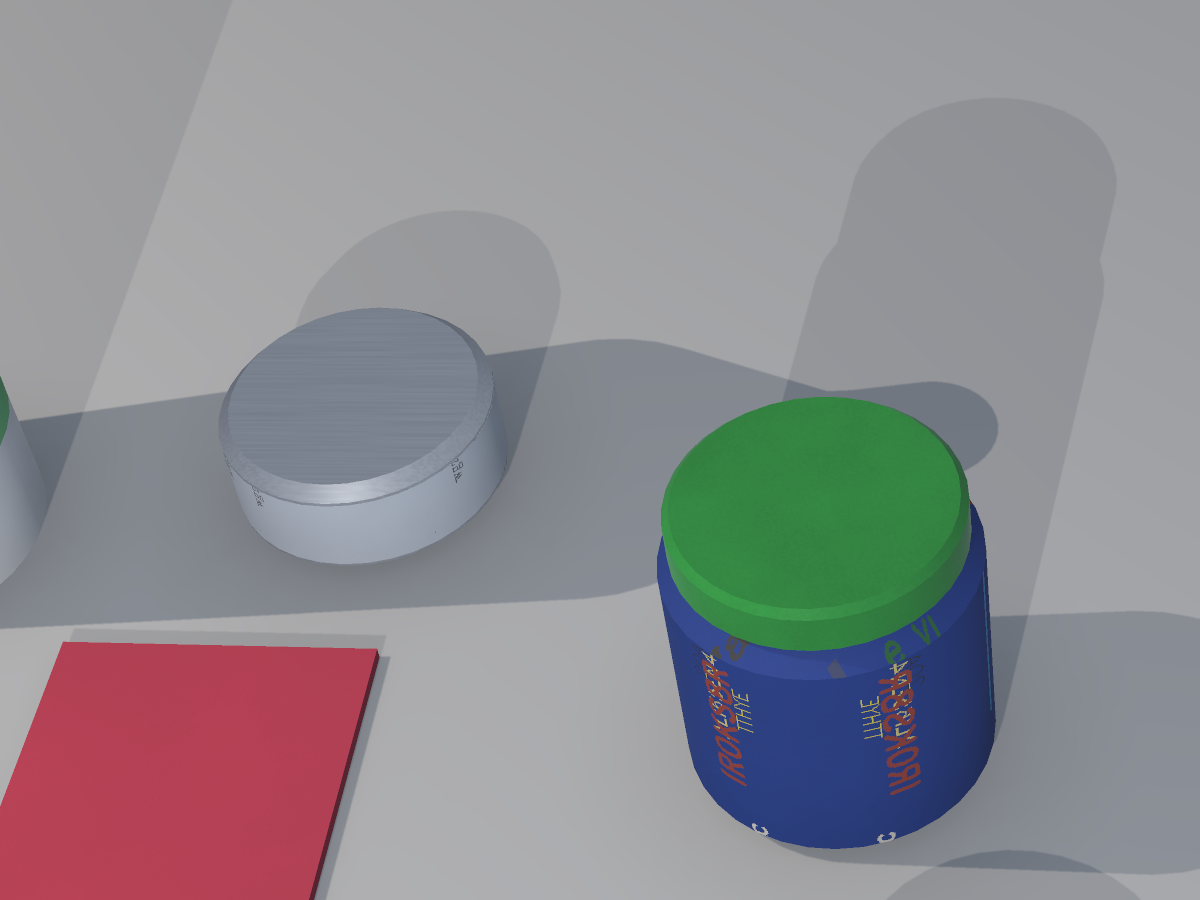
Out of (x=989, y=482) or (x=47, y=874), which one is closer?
(x=47, y=874)

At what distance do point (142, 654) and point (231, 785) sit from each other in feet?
0.201

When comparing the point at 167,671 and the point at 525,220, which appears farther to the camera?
the point at 525,220

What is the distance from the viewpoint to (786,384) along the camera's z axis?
32.04 inches

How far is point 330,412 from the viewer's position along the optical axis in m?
0.782

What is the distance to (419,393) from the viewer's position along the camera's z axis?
78.3cm

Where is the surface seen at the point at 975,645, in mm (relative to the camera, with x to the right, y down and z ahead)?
(94, 49, 655)

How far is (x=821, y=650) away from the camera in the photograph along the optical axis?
0.631 meters

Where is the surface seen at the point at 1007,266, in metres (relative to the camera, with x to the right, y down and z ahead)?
(0.131, -0.059, 0.838)

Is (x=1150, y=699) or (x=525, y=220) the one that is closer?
(x=1150, y=699)

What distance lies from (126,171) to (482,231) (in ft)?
0.472

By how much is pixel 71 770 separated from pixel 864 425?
0.250 meters

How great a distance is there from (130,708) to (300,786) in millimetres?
63

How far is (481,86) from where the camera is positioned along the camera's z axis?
0.947 m

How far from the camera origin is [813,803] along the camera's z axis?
666 millimetres

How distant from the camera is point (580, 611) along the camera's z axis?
758 millimetres

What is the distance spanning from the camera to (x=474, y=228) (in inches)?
35.05
